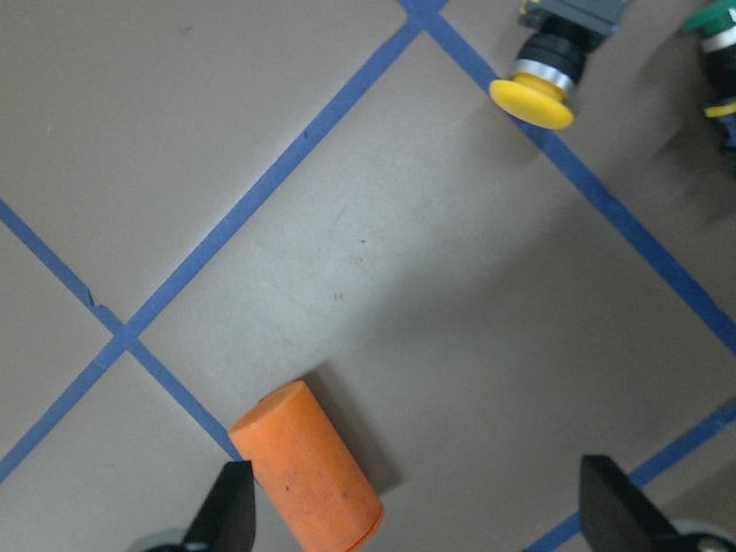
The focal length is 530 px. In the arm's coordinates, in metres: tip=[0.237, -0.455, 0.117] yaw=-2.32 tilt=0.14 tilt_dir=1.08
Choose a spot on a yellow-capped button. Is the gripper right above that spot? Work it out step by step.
Yellow-capped button: pixel (527, 97)
Where the gripper would land: (427, 353)
Error right in the image ~ 0.043 m
Error up in the image ~ 0.120 m
Image right, in the arm's axes = (cos(yaw), sin(yaw)) = (cos(-2.32), sin(-2.32)) = (-0.681, -0.732)
Image up, in the arm's axes = (-sin(yaw), cos(yaw)) = (0.732, -0.681)
Move = error right * image right + error up * image up = 0.043 * (-0.681, -0.732) + 0.120 * (0.732, -0.681) = (0.059, -0.113) m
Target = tip + move = (0.237, -0.455) + (0.059, -0.113) = (0.296, -0.568) m
Distance to move = sqrt(0.059**2 + (-0.113)**2) = 0.127 m
Lined up (within 0.02 m)? 0.127 >= 0.02, so no
